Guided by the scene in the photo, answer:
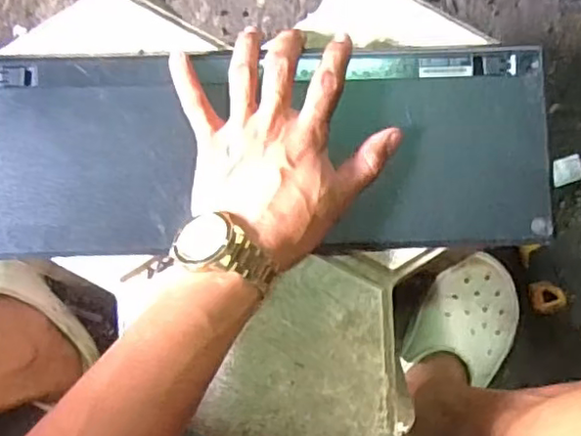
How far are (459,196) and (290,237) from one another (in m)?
0.133

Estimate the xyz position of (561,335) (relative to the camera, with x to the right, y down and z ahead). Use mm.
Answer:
(311, 136, 727)

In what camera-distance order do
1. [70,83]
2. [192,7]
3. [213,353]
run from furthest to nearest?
[192,7] → [70,83] → [213,353]

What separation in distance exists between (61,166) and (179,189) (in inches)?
3.32

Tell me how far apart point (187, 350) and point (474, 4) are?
1.871 ft

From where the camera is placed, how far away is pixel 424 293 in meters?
0.693

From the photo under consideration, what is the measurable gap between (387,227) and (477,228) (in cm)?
6.5

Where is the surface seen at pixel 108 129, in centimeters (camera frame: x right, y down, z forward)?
(-12.8, -6.1, 43.3)

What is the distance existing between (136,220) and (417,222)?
0.200m

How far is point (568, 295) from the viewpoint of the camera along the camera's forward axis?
71.9cm

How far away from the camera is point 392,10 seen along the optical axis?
0.470 m

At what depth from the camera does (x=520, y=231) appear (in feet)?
1.478

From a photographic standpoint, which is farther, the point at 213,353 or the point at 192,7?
the point at 192,7

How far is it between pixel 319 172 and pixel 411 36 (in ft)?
0.453

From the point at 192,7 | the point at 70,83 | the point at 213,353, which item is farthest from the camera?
the point at 192,7

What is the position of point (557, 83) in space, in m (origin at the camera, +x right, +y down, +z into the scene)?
(0.306, -0.154, 0.737)

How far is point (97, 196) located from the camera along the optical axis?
436 mm

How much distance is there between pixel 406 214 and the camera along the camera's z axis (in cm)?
44.8

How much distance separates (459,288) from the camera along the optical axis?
0.673 m

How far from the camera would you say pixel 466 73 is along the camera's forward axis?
448 mm

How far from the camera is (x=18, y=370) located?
549mm

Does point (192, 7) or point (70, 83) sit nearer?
point (70, 83)
